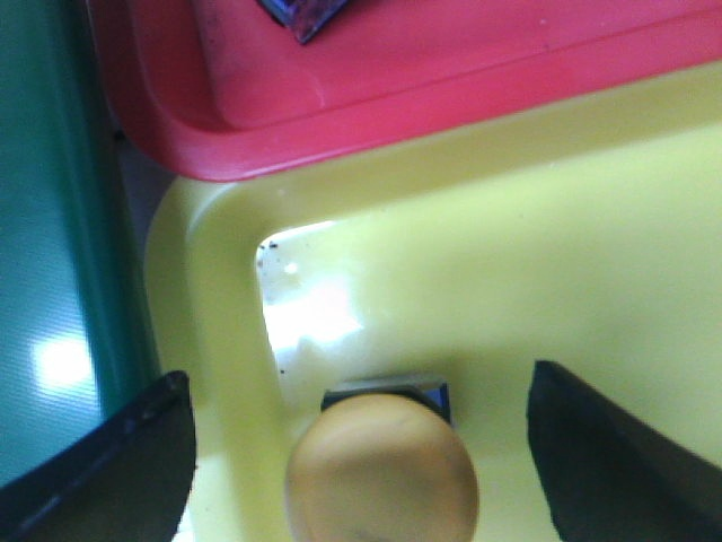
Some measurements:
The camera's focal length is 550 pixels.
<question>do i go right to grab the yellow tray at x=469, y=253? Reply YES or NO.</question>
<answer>YES.</answer>
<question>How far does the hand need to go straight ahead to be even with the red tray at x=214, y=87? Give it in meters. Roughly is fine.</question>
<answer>0.11 meters.</answer>
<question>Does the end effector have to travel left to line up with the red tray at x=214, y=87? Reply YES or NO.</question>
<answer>YES.</answer>
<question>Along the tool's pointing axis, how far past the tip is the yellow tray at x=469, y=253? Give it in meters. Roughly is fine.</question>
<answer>0.08 meters.</answer>
